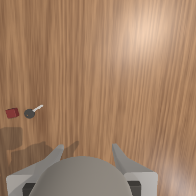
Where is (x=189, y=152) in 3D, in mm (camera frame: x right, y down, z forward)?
(223, 134, 331)

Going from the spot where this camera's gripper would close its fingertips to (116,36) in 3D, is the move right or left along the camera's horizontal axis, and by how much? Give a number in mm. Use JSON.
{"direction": "right", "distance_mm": 50}

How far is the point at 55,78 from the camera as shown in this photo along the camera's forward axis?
28.6 centimetres

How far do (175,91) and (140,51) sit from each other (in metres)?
0.12

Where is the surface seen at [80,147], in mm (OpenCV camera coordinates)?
(-40, 115, 316)

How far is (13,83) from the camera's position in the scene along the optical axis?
284 mm

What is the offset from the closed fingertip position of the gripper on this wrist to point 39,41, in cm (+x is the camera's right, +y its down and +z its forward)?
(-10.4, -17.7, 9.5)

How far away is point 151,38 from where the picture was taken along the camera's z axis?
28.1cm

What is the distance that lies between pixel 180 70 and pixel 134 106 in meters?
0.12

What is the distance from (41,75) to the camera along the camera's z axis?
0.933 feet

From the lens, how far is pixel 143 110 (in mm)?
308

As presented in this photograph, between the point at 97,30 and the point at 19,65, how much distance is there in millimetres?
175

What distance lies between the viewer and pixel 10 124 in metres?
0.30

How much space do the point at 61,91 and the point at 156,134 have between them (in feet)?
0.79

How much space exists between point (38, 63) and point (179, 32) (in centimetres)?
29.9

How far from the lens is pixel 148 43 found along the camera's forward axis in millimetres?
283

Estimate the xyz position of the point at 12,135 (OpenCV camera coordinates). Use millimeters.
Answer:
(-192, 84, 304)

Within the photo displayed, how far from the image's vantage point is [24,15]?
0.864 ft

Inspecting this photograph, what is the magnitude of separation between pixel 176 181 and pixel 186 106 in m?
0.20

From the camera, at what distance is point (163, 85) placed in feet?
0.98
